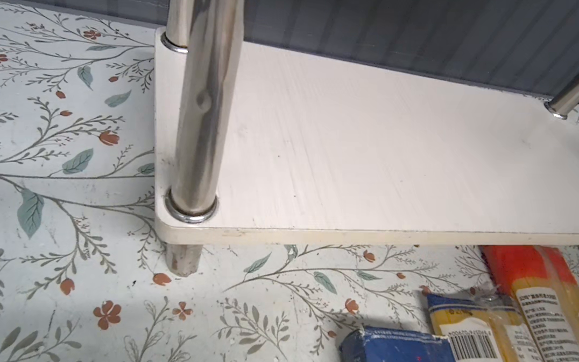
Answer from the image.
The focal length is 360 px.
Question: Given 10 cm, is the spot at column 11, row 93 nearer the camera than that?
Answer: No.

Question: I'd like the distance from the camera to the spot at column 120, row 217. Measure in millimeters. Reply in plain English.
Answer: The distance from the camera to the spot at column 120, row 217 is 262 mm.

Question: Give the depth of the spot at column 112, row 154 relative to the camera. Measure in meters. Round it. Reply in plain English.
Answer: The spot at column 112, row 154 is at a depth of 0.30 m.

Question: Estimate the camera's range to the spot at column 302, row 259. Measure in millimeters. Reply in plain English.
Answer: In this image, the depth of the spot at column 302, row 259 is roughly 292 mm.

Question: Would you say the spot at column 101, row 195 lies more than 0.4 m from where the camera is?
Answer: No.

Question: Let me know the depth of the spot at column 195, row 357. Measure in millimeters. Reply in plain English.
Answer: The estimated depth of the spot at column 195, row 357 from the camera is 214 mm.

